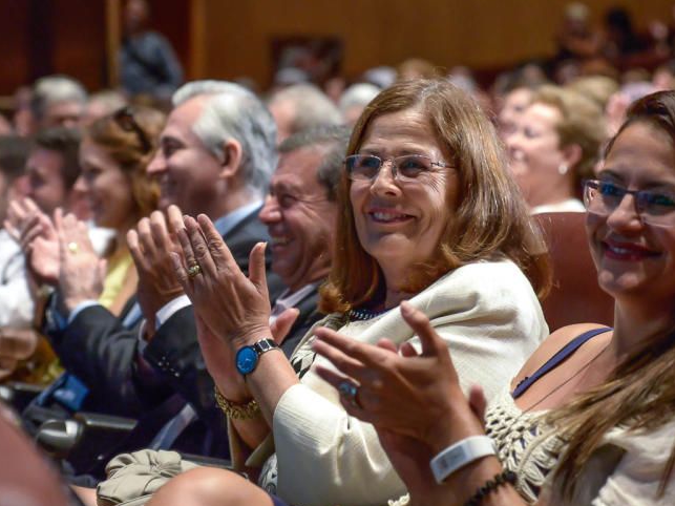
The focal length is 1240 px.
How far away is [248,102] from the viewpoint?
10.2 feet

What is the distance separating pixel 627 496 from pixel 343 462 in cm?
48

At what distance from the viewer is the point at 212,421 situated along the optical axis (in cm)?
230

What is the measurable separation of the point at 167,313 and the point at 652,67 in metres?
7.36

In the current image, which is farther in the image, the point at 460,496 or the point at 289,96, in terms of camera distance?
the point at 289,96

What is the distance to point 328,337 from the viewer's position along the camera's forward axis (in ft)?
4.73

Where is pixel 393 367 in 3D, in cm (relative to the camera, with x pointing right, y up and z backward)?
(6, -13, -140)

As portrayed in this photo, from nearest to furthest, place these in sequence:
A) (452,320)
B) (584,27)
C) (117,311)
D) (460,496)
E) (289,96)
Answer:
(460,496) < (452,320) < (117,311) < (289,96) < (584,27)

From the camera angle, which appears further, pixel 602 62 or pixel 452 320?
pixel 602 62

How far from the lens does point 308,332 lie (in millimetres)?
2200

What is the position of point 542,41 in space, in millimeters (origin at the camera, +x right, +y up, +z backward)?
(1869, 1935, -11449)

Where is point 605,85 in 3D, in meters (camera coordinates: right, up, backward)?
(1.04, 0.65, -4.89)

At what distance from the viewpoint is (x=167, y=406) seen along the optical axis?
97.4 inches

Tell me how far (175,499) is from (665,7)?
1127 cm

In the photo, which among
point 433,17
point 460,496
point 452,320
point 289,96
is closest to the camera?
point 460,496

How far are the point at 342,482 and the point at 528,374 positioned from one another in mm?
310

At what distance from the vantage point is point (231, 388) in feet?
6.56

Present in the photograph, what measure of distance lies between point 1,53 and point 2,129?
4.39 metres

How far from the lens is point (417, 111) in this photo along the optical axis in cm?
207

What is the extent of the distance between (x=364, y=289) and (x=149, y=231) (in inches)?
19.0

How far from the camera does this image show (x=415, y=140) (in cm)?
205

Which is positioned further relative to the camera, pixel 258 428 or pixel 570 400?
pixel 258 428

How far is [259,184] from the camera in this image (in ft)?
10.0
